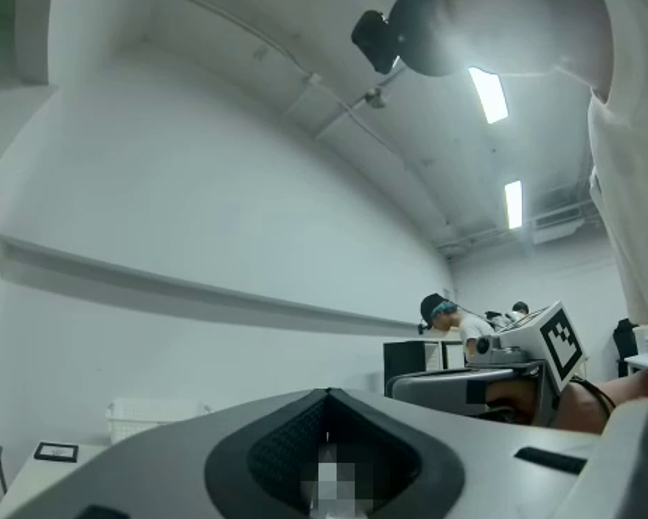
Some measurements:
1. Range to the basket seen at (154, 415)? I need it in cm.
56.8 cm
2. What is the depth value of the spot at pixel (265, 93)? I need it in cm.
160.1 cm
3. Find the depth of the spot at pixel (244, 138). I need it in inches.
53.7 in
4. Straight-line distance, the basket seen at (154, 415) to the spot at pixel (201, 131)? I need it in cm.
151.4 cm
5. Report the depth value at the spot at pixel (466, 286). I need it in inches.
158.8 in
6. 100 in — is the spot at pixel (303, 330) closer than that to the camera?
yes
